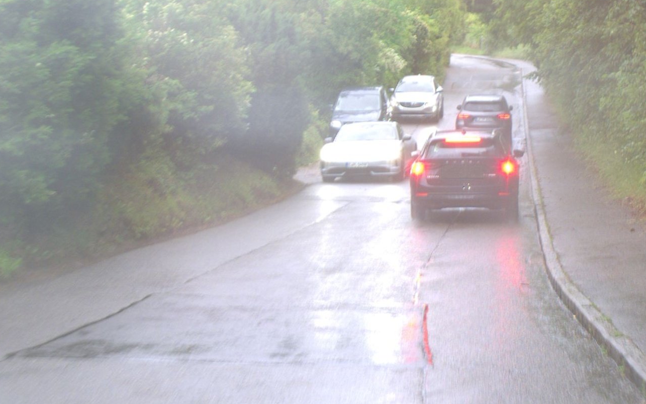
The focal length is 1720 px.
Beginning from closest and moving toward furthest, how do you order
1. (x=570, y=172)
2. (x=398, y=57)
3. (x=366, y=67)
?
(x=570, y=172) → (x=366, y=67) → (x=398, y=57)

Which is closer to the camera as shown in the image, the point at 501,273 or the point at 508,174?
the point at 501,273

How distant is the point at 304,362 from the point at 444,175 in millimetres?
15845

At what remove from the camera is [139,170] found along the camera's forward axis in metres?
24.0

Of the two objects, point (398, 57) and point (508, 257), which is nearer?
point (508, 257)

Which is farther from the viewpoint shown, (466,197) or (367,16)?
(367,16)

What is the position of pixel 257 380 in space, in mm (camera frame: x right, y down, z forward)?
(-391, 1053, 10252)

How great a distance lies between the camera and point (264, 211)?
91.4 feet

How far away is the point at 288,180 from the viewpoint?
34197mm

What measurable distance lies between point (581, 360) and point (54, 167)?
7733 mm

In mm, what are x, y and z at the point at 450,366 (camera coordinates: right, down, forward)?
(811, 1043, 10994)

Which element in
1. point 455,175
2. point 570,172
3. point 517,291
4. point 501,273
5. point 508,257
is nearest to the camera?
point 517,291

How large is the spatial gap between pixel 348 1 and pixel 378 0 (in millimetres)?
9292

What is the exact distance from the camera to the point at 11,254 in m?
15.9

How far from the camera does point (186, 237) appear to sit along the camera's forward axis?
21461mm

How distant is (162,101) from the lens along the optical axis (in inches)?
913

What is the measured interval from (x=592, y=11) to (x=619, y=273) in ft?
79.2

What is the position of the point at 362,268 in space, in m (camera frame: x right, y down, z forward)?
(0.41, 0.69, 17.91)

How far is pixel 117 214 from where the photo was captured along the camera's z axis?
66.4 feet

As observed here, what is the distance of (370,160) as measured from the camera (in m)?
40.4

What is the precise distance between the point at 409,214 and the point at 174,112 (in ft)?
18.8

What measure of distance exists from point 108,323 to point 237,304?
181 cm

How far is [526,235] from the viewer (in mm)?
23393
